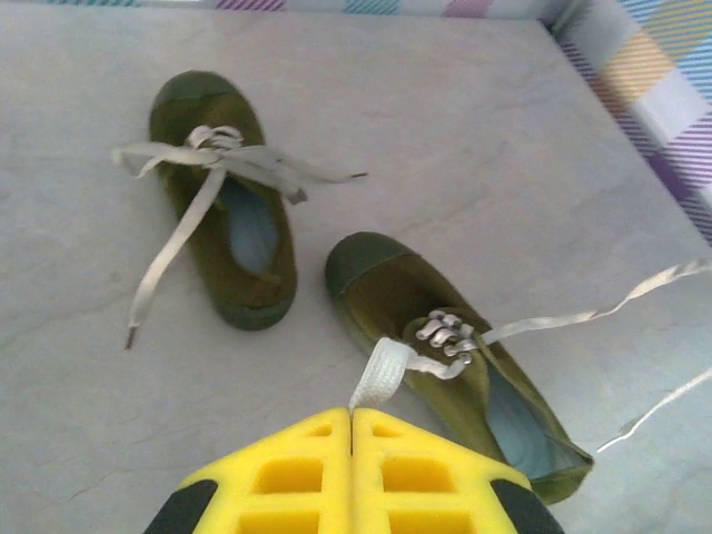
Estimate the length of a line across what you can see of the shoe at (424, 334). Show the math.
Real size ≈ 25.6 cm
Endpoints: (336, 246), (577, 487)
Apparent size = sqrt((577 - 336)^2 + (487 - 246)^2) = 341 px
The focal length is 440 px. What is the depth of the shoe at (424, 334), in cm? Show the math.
Depth = focal length * real size / apparent size = 440 * 25.6 / 341 = 33.0 cm
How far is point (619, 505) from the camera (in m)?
0.377
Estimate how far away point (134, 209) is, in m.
0.373
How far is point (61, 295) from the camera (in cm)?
32.4
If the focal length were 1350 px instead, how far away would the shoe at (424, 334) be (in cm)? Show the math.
Depth = focal length * real size / apparent size = 1350 * 25.6 / 341 = 101.3 cm
